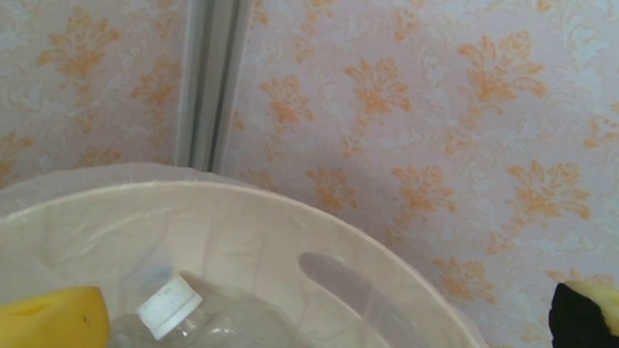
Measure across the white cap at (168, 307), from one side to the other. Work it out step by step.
True size ≈ 2.1 cm
Edge pixels: (155, 292), (181, 321)
Size in pixels = √((181 - 155)² + (321 - 292)²) = 39 px
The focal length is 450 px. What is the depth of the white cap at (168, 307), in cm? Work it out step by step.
Distance from the camera = focal length × true size / size in pixels = 450 × 2.1 / 39 = 24.2 cm
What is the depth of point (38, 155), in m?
0.32
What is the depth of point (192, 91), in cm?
41.9
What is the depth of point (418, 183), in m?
0.37
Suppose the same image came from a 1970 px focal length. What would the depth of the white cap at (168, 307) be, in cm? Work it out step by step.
Distance from the camera = focal length × true size / size in pixels = 1970 × 2.1 / 39 = 106.1 cm
